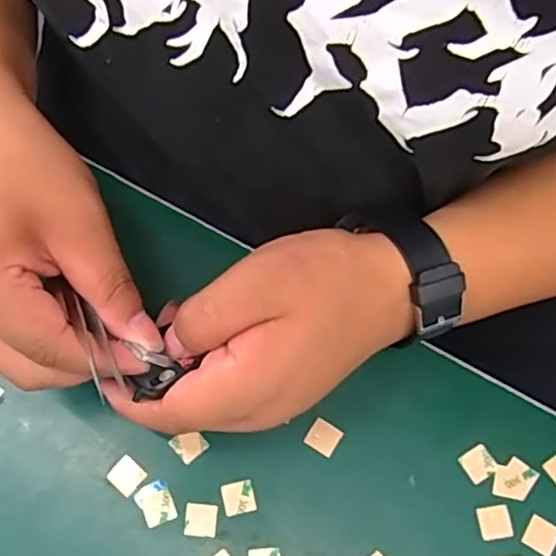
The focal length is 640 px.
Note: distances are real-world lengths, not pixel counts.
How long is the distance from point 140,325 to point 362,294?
0.318 ft

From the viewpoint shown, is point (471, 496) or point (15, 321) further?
point (471, 496)

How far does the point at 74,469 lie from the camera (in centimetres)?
31.2

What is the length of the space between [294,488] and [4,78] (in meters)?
0.232

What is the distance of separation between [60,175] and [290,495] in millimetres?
188

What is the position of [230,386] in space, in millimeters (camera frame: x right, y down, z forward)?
(-20, 45, 263)

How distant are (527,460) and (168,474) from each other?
18.4 centimetres

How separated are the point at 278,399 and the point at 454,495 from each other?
4.73 inches

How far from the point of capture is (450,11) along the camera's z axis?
0.225 metres

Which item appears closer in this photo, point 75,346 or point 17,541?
point 75,346

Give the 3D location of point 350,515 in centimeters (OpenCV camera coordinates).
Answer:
(3.6, 11.9, 31.6)

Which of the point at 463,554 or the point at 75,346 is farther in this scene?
the point at 463,554

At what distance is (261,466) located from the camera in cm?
32.1

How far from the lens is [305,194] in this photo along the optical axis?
1.068 feet

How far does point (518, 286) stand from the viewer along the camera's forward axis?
0.318 metres

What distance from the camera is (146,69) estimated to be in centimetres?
28.9

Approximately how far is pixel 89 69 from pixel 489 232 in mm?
201

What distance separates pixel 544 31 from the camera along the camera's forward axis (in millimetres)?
225

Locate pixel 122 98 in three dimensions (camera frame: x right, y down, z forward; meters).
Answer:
(-0.074, -0.084, 0.308)

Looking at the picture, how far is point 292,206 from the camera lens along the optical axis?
1.096 feet

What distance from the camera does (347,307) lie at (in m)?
0.273
